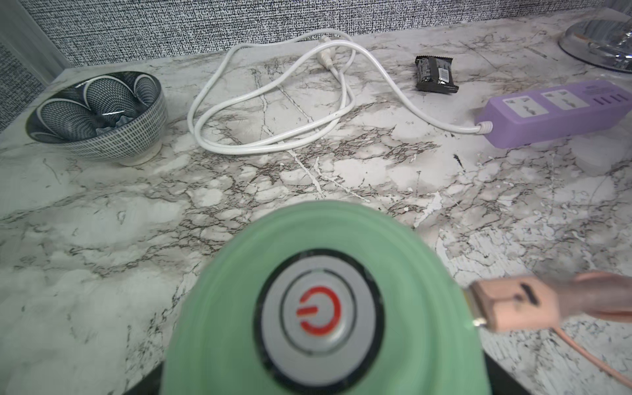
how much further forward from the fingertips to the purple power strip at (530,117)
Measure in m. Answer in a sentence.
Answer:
The gripper's remaining advance to be level with the purple power strip at (530,117) is 0.177 m.
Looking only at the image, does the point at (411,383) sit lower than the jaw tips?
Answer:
Yes.
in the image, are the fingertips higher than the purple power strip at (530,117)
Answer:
No.
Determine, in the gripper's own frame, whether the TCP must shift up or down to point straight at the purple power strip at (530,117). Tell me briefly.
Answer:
Move up.
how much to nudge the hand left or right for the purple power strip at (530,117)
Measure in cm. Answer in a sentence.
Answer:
The lateral shift required before the jaws line up with the purple power strip at (530,117) is 21.3 cm to the right.
